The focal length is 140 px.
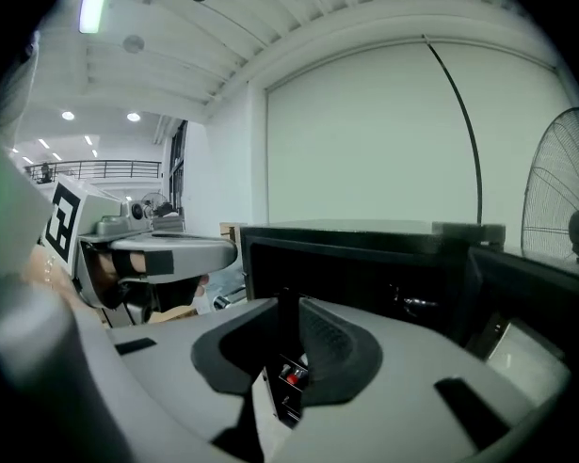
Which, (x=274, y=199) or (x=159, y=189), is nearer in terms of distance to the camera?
(x=274, y=199)

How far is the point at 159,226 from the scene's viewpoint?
1.740 m

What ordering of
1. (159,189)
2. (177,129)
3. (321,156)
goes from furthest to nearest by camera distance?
(159,189) → (177,129) → (321,156)

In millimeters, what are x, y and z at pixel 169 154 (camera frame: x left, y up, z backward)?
(5008, 3223, -4494)

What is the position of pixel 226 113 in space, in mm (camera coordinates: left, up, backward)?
(830, 1567, -1475)

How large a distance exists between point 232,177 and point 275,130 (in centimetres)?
70.6

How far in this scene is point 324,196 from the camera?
45.07 inches

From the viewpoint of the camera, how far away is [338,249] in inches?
6.84

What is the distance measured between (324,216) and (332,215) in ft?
0.246

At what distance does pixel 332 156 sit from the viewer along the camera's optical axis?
1044 mm

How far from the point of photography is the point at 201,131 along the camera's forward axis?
1.940 m

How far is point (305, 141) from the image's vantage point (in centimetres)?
115.4

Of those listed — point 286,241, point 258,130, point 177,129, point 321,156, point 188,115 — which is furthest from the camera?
point 177,129

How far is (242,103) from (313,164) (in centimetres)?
119.6

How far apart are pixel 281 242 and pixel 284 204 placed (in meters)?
1.199

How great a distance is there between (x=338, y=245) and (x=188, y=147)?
11.372ft

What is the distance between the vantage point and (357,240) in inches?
6.26

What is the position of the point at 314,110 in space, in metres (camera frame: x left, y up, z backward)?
(-0.231, 1.078, -1.040)

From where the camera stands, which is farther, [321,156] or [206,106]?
[206,106]

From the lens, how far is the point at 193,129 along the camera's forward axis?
213.5cm

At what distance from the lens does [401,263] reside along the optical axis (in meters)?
0.131

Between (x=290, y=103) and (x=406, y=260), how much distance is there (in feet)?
5.508

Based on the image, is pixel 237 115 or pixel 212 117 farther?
pixel 212 117
